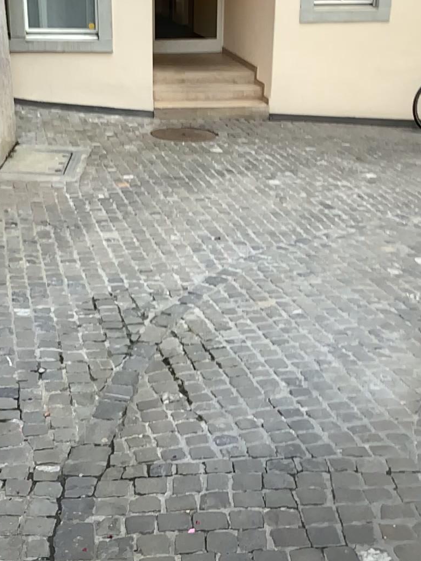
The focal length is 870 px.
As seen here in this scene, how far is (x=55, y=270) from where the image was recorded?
16.2 ft

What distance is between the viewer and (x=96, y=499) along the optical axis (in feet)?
9.28

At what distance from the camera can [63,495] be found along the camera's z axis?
2.84m

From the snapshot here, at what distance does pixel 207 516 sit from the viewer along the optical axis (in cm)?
274

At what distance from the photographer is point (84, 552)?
256 centimetres

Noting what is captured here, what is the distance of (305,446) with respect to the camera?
3.15 metres

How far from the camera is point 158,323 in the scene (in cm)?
429

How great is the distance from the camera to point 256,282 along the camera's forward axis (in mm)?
4880

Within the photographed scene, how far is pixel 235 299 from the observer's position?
4637 millimetres

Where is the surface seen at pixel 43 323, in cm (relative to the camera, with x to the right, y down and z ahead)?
(-81, 21, 423)
